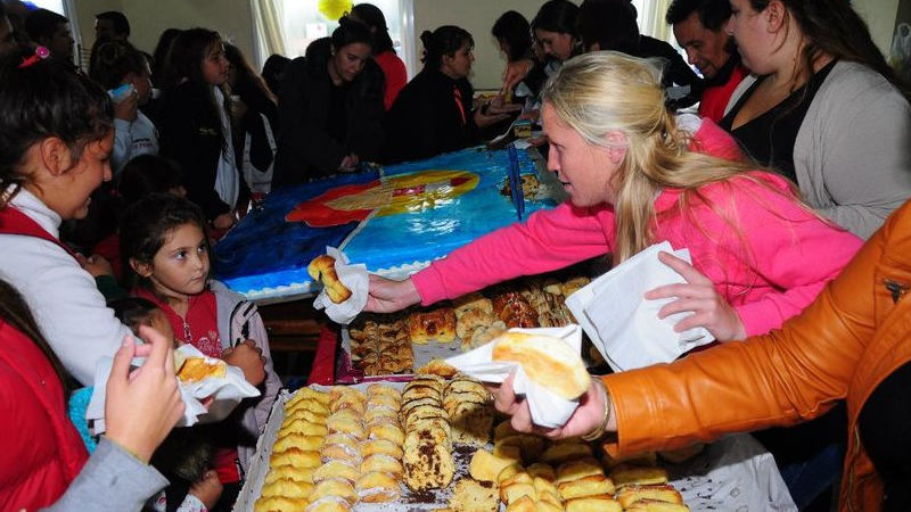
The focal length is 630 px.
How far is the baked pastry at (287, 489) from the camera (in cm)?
202.1
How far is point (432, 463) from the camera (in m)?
2.070
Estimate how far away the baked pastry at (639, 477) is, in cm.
199.6
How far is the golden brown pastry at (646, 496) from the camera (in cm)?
191.7
